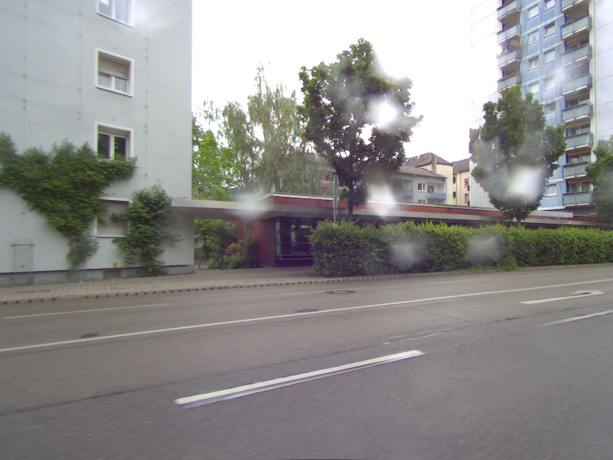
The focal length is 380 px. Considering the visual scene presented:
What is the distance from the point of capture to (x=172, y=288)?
12.1 m

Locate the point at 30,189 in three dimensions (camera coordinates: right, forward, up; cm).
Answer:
(-944, 1341, 134)

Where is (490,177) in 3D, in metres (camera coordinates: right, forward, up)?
(11.94, 23.87, 3.27)

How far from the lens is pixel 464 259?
20.6 meters

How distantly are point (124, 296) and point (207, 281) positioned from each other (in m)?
2.81

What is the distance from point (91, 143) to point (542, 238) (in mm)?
24405

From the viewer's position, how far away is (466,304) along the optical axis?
26.6 ft

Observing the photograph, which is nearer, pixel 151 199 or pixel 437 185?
pixel 151 199

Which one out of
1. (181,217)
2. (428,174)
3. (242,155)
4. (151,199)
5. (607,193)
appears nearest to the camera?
(151,199)

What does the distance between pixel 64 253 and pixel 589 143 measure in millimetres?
42660

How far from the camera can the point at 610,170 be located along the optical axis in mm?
28927

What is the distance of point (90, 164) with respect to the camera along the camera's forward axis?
14725mm

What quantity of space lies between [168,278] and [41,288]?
3739 millimetres

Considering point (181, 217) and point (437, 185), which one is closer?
point (181, 217)

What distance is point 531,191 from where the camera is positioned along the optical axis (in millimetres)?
24210

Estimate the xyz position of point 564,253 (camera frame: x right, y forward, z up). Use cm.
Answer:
(1709, 2416, -151)

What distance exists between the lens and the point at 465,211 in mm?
26860

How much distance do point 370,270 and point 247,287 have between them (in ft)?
21.8

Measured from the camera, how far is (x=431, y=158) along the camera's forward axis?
225 feet

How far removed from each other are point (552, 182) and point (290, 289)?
38879 mm

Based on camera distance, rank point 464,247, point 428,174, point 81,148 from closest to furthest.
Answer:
point 81,148, point 464,247, point 428,174

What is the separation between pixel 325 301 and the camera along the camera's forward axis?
8.60 metres

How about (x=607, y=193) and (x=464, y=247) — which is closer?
(x=464, y=247)
